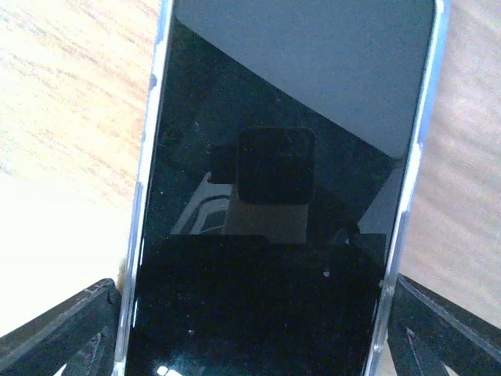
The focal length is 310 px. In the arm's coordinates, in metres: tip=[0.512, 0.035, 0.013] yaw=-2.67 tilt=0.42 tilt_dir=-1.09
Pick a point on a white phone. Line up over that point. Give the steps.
White phone: pixel (290, 110)
Spot straight below the gripper: (253, 294)
Error right in the image ~ 0.012 m
Error up in the image ~ 0.056 m
Image right, in the arm's axes = (cos(yaw), sin(yaw)) = (cos(-2.67), sin(-2.67)) = (-0.891, -0.454)
Image up, in the arm's axes = (-sin(yaw), cos(yaw)) = (0.454, -0.891)
Move = error right * image right + error up * image up = 0.012 * (-0.891, -0.454) + 0.056 * (0.454, -0.891) = (0.015, -0.055) m
Goal = tip + move = (0.512, 0.035) + (0.015, -0.055) = (0.527, -0.020) m
Distance to move = sqrt(0.015**2 + (-0.055)**2) = 0.057 m
Lined up already (within 0.02 m)? 0.057 >= 0.02, so no
